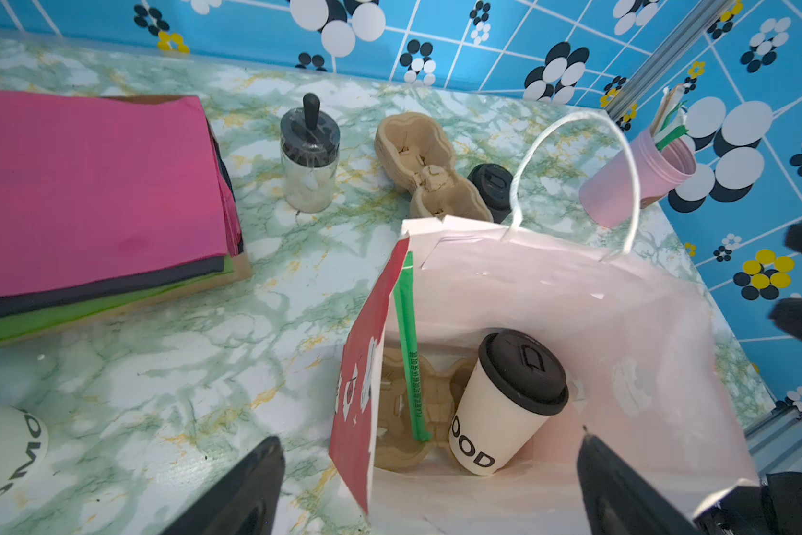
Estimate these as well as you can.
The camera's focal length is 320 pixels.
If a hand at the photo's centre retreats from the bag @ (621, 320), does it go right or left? left
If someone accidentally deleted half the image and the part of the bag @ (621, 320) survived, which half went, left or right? left
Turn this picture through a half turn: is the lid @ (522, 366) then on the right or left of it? left
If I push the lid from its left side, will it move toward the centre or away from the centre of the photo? away from the centre
